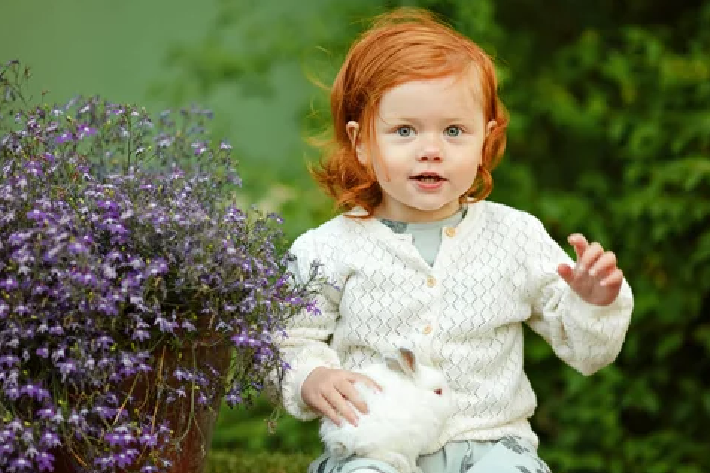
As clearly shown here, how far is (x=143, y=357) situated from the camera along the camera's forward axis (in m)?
2.13

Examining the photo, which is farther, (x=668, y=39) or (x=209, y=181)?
(x=668, y=39)

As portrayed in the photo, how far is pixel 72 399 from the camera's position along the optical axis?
2155 mm

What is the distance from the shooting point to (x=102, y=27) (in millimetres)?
4468

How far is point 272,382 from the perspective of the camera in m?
2.38

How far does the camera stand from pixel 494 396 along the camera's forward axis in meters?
2.38

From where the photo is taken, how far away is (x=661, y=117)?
12.5ft

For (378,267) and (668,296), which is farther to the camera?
(668,296)

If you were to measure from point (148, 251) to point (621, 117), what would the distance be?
2.12 metres

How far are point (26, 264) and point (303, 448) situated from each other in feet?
6.34

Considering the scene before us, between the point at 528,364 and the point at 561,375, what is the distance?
127mm

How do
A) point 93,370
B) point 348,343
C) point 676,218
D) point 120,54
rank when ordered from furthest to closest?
point 120,54
point 676,218
point 348,343
point 93,370

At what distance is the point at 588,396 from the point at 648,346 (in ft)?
0.93

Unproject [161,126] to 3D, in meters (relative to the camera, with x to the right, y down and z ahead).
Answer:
(-0.43, -0.25, 2.52)

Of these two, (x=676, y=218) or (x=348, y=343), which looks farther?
(x=676, y=218)

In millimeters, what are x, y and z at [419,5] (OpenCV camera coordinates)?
(233, -831, 4094)

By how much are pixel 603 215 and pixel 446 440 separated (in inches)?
73.1

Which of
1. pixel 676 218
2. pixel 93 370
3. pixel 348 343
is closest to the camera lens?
pixel 93 370

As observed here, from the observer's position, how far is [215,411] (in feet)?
7.90

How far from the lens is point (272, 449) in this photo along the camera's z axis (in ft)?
12.8

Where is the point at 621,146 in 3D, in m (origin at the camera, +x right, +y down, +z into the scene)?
(0.94, -0.32, 4.05)

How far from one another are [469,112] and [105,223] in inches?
30.9

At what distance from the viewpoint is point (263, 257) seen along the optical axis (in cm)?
235
